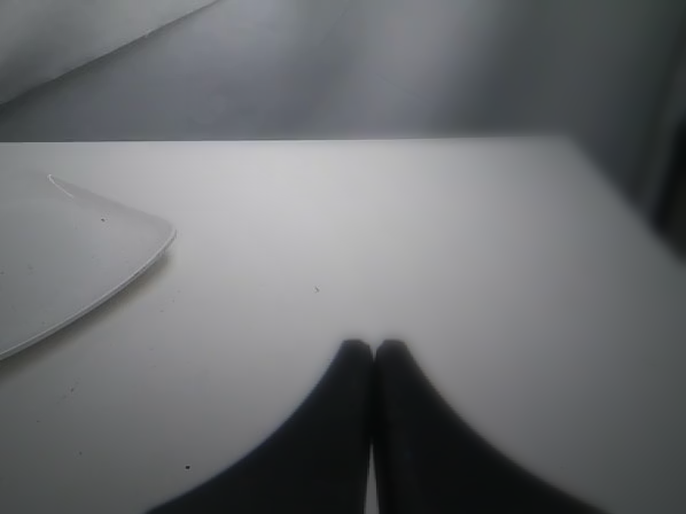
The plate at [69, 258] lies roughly 0.403 m from the fingertips.
